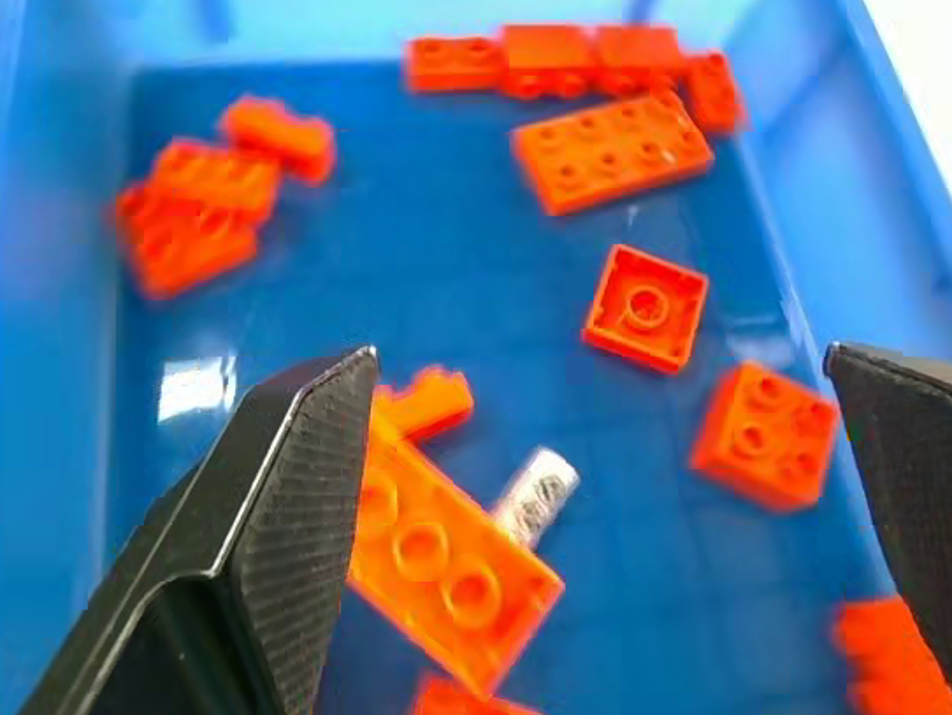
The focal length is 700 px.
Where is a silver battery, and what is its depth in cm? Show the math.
Pixel: (541, 485)
Edges: (511, 479), (557, 511)
Span in pixels = sqrt((557 - 511)^2 + (511 - 479)^2) = 56 px
True span ≈ 1.4 cm
Distance from the camera = focal length * true span / span in pixels = 700 * 1.4 / 56 = 17.5 cm
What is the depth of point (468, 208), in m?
0.21
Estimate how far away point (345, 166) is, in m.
0.21
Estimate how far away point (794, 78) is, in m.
0.20
